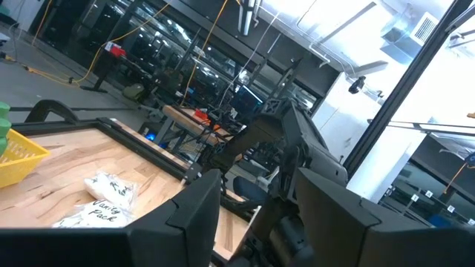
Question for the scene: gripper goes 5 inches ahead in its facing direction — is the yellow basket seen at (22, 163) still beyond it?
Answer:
Yes.
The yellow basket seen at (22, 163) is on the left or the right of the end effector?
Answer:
Left.
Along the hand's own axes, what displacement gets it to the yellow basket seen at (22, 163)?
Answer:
12.3 inches left, then 3.7 inches down, then 7.9 inches forward.
